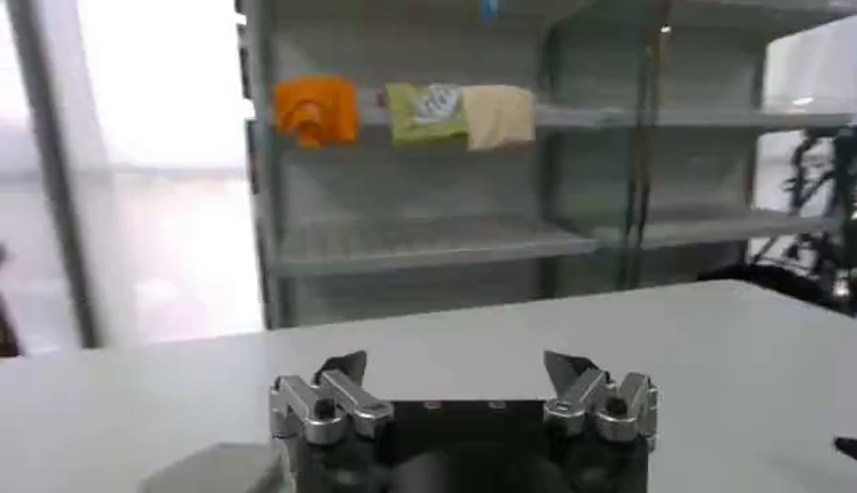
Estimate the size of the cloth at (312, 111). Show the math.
Real size ≈ 18.2 cm
Edges: (275, 111), (356, 111)
Size in pixels = 356 - 275 = 81 px
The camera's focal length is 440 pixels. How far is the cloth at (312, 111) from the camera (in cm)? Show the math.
Depth = focal length × real size / size in pixels = 440 × 18.2 / 81 = 98.9 cm
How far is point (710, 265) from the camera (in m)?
1.86
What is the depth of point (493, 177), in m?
1.54
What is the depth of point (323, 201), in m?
1.42
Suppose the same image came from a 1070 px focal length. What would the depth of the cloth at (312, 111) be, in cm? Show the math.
Depth = focal length × real size / size in pixels = 1070 × 18.2 / 81 = 240.4 cm
